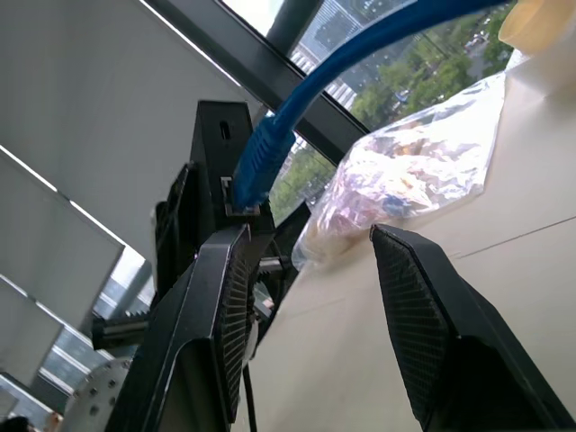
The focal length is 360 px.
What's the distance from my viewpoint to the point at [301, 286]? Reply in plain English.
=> About 60.5cm from the camera.
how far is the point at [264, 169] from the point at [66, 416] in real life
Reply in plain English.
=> About 22.6cm, straight-line.
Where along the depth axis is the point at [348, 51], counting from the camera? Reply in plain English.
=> About 7.0cm from the camera.
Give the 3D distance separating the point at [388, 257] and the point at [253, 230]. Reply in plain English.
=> Around 4.5cm.
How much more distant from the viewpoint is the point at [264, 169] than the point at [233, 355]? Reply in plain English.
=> By about 2.3cm.
